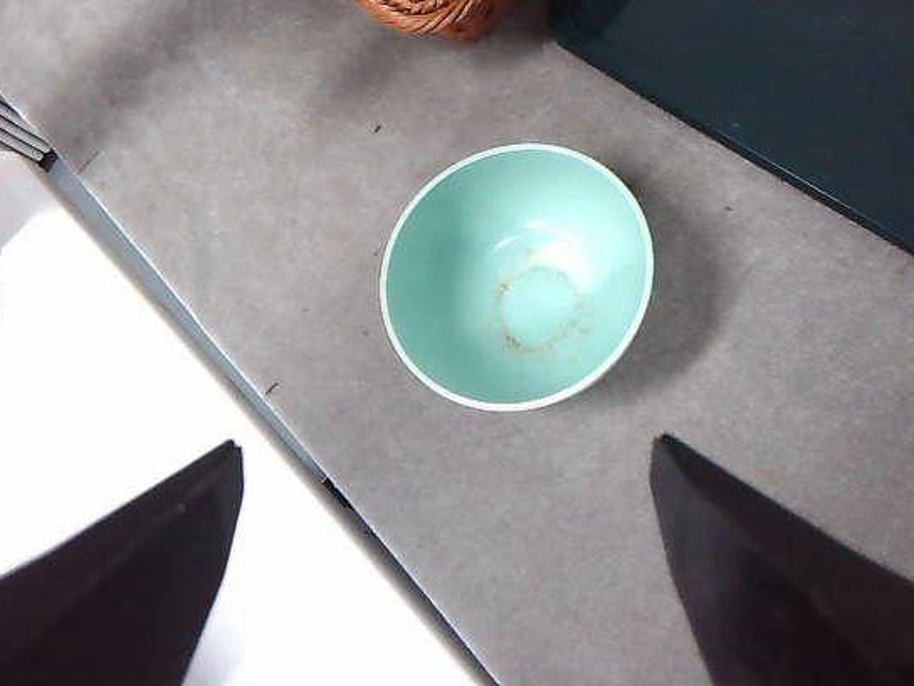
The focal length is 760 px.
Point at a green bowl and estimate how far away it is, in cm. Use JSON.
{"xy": [518, 269], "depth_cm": 37.7}
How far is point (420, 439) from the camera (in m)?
0.371
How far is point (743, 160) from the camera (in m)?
0.359
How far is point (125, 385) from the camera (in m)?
0.439
